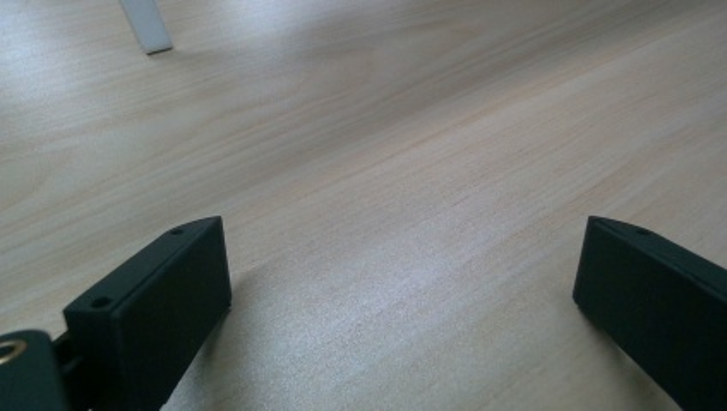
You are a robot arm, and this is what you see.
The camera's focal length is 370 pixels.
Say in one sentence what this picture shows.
Two dark gripper fingers are held open over a light wood-grain surface, with the end of a grey strip-like object visible near the top left.
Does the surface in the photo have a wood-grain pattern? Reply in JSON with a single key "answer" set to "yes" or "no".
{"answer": "yes"}
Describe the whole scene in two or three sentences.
The view looks down on a pale surface with a wood-grain pattern, softly lit and mostly bare. Two black gripper jaws reach in from the lower left and lower right with an open gap between them. At the top left, the end of a narrow grey object with a dark tip enters the frame.
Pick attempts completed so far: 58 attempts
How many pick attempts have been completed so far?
So far, 58 pick attempts have been completed.
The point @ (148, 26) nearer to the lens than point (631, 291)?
Nope.
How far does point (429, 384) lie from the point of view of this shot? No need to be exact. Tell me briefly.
Somewhere near 0.11 meters.
